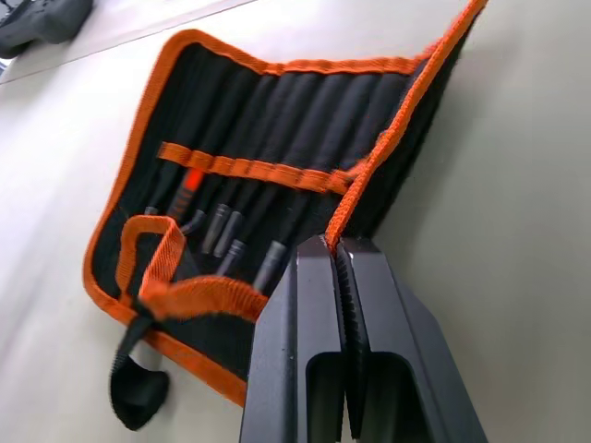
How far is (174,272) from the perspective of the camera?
152mm

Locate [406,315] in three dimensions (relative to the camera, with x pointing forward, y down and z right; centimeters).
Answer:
(6.5, 1.7, 2.0)

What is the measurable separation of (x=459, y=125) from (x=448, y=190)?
28 mm

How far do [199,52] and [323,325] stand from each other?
0.170 metres

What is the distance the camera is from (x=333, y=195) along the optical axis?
137 mm

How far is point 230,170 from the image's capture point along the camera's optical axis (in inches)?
6.75

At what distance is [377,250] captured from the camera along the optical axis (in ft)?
0.263

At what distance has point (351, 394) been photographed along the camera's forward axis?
6.4 cm

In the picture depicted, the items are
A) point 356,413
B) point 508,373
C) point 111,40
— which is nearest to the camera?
point 356,413

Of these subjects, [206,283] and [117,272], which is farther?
[117,272]

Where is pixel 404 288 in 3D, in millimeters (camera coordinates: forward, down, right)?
(70, 13, 21)

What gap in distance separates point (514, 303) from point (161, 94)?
180 mm

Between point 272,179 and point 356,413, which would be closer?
point 356,413

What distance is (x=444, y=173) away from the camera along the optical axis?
13.3 cm

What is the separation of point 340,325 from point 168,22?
34.5cm

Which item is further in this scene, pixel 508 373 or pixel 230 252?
pixel 230 252

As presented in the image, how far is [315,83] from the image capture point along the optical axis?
0.168 meters

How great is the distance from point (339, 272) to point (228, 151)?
0.115m

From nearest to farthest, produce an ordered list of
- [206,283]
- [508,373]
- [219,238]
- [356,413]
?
[356,413] → [508,373] → [206,283] → [219,238]

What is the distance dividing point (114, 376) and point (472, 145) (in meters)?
0.170

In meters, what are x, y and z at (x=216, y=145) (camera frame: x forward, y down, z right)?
(0.181, -0.037, -0.039)

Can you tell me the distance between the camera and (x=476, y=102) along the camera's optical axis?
0.139m

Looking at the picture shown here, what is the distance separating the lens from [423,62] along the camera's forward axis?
0.451ft
